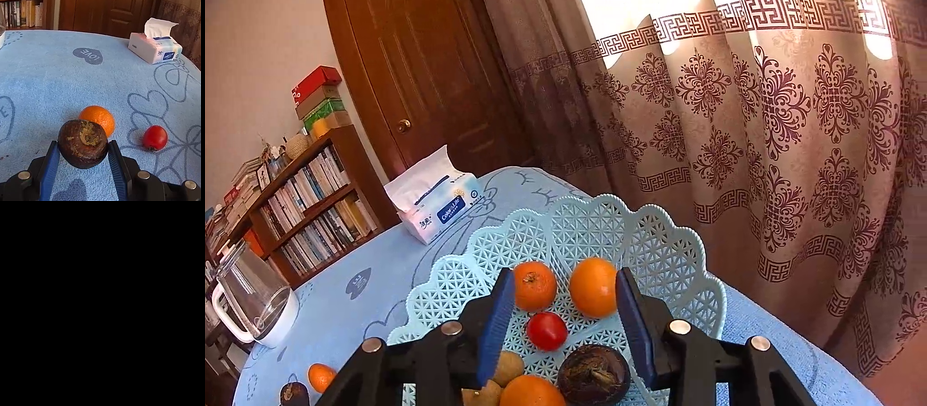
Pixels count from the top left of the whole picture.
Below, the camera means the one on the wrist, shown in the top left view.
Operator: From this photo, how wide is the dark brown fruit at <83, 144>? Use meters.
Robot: The dark brown fruit at <83, 144>: about 0.038 m.
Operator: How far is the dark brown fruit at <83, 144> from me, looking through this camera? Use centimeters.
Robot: Roughly 11.2 cm from the viewpoint.
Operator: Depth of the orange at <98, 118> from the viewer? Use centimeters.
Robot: Estimated at 15.7 cm.
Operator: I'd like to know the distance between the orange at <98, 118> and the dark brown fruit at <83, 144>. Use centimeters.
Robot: Around 4.9 cm.
